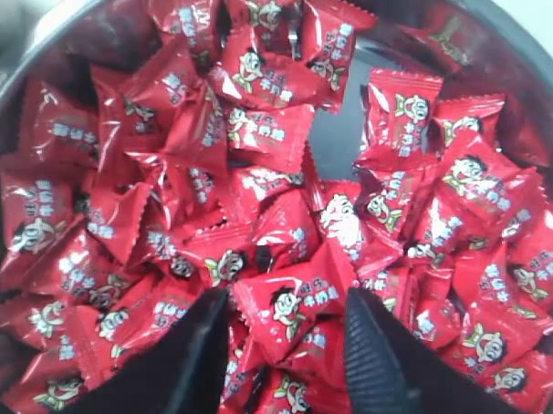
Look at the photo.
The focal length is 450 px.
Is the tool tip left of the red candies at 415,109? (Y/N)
Y
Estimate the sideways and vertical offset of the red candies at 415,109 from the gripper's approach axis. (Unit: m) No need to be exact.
Right: 0.05 metres and up: 0.04 metres
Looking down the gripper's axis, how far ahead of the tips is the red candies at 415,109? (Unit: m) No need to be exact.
Around 0.07 metres
